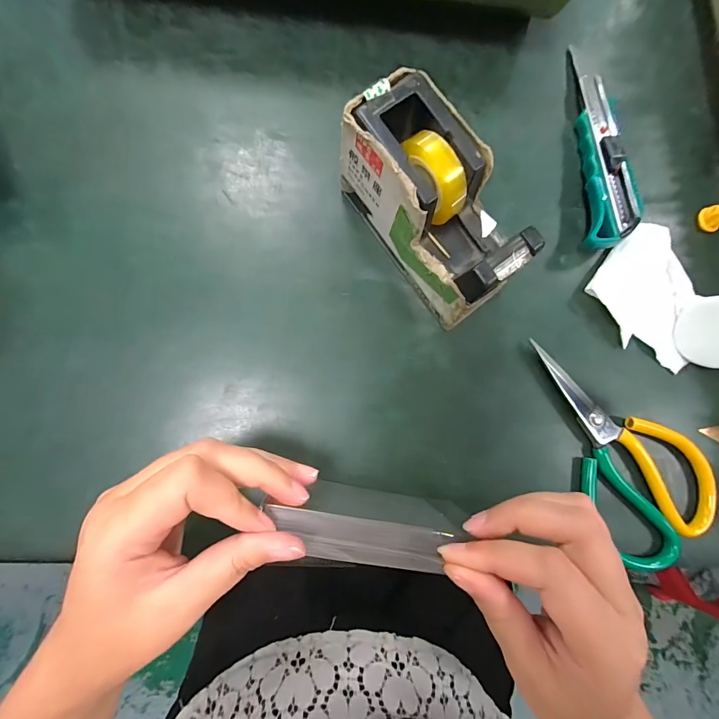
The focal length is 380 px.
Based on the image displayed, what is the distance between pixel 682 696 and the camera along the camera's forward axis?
3.082 feet

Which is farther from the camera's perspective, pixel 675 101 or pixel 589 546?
pixel 675 101

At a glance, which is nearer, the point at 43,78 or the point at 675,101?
the point at 43,78

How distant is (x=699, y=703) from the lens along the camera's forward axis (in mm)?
938

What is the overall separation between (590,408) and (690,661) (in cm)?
128.3

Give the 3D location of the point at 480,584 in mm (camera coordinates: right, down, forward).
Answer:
(54, 101, 162)

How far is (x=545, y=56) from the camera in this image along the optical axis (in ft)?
1.063

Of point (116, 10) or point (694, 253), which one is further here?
point (694, 253)

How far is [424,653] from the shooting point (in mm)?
336

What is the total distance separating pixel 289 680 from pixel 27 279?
1.207 ft

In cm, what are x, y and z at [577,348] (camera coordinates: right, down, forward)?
(17.4, -0.8, 29.5)

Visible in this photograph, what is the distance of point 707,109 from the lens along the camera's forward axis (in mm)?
337

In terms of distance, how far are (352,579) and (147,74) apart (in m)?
0.463

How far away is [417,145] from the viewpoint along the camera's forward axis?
8.44 inches

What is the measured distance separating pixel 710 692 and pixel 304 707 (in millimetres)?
1347

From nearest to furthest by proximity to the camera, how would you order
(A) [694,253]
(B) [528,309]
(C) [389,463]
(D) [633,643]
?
(D) [633,643] < (C) [389,463] < (B) [528,309] < (A) [694,253]

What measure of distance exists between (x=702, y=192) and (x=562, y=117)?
14.1cm

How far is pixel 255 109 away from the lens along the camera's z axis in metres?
0.295

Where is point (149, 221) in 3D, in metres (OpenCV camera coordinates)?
(-0.147, -0.096, 0.275)

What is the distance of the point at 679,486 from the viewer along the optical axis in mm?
286

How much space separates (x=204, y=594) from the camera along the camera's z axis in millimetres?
156

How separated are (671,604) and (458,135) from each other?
135.9 cm

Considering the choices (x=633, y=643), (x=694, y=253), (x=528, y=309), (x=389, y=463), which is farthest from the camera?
(x=694, y=253)
